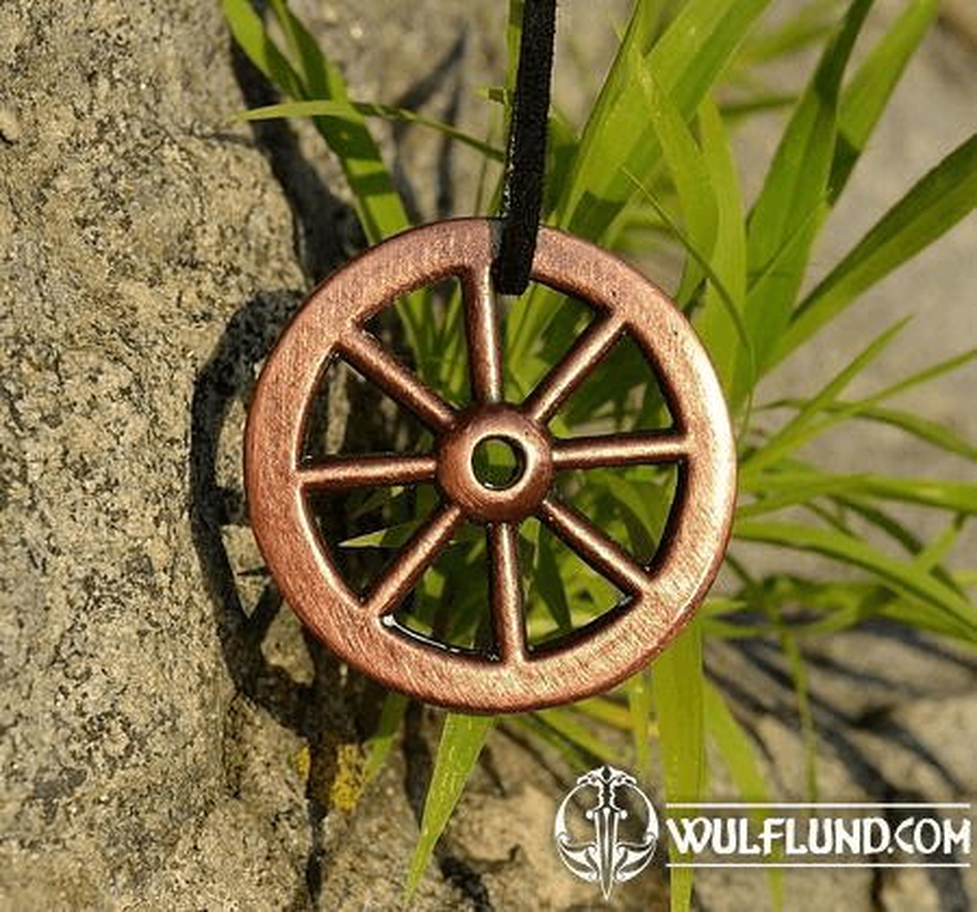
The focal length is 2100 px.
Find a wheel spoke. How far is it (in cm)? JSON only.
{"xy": [506, 593], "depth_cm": 17.1}
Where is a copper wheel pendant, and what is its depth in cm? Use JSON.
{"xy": [480, 502], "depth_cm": 16.9}
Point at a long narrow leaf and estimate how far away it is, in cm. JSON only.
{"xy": [370, 114], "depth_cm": 19.1}
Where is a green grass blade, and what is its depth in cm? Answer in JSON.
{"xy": [726, 255], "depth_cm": 19.2}
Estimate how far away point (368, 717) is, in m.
0.200
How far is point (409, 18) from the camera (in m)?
0.260
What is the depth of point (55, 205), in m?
0.178
